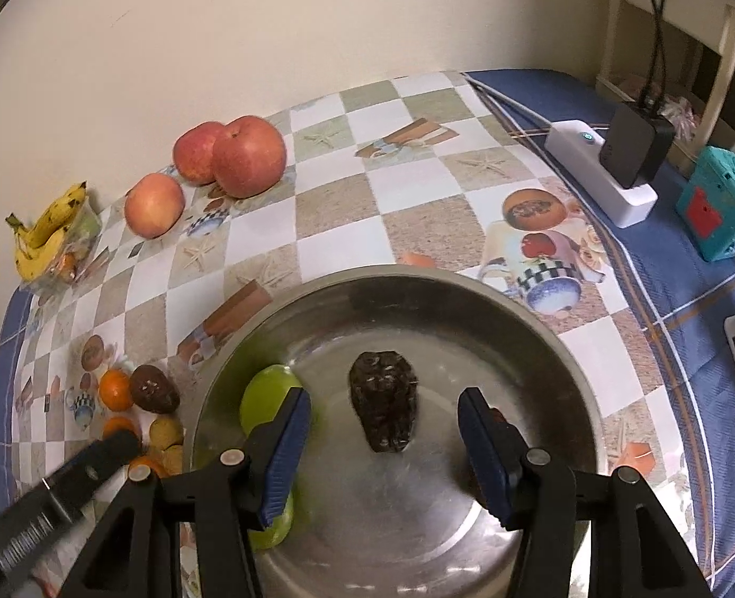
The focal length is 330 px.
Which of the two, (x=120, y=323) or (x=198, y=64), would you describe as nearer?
(x=120, y=323)

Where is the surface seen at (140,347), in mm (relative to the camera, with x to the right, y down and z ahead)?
(-208, 42, 242)

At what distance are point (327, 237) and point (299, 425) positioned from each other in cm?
16.4

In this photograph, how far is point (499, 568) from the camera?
0.401 ft

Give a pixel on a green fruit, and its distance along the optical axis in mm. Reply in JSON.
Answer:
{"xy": [265, 398], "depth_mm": 168}

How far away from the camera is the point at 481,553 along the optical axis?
0.131m

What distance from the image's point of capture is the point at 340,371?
0.197 meters

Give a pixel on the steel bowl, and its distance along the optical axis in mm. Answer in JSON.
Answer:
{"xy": [543, 329], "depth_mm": 152}

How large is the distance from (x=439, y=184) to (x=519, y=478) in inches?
8.71

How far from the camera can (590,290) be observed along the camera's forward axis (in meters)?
0.185

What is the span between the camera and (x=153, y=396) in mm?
193

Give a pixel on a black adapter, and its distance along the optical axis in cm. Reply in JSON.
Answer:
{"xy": [633, 143], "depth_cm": 15.8}

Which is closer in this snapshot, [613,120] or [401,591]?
[401,591]

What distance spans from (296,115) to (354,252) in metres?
0.245

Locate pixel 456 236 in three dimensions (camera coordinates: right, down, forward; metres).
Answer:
(0.062, -0.044, 0.219)

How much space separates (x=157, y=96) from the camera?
30.0 centimetres

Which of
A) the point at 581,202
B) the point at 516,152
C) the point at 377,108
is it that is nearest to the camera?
the point at 581,202

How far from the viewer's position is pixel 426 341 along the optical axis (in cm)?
19.3

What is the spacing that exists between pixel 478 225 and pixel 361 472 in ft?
0.590

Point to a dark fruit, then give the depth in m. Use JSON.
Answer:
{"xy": [384, 403], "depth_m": 0.158}

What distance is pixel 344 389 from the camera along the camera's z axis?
19.2 centimetres
